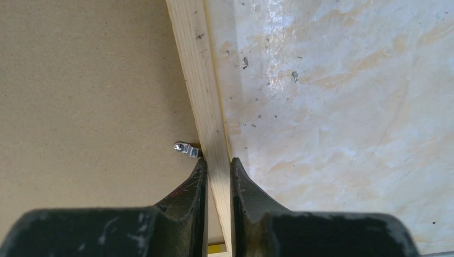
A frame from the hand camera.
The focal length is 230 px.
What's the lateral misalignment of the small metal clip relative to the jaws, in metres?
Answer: Left by 0.025 m.
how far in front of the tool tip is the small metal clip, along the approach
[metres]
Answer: 0.009 m.
